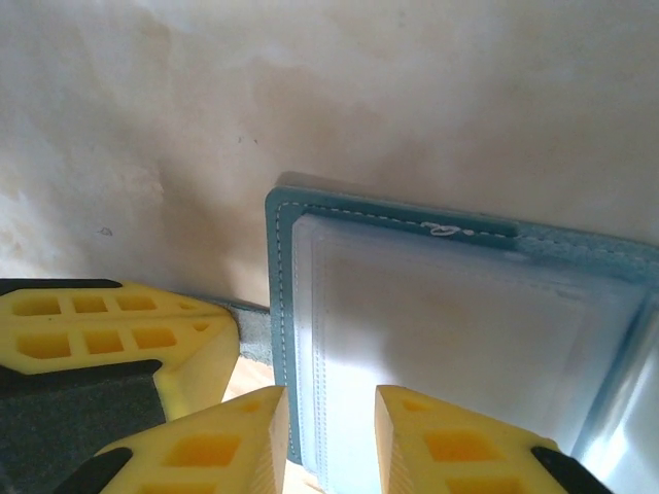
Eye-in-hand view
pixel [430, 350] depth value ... 9.1 cm
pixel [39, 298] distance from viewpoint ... 10.6 cm
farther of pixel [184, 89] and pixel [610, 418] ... Pixel [184, 89]
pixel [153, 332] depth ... 10.8 cm
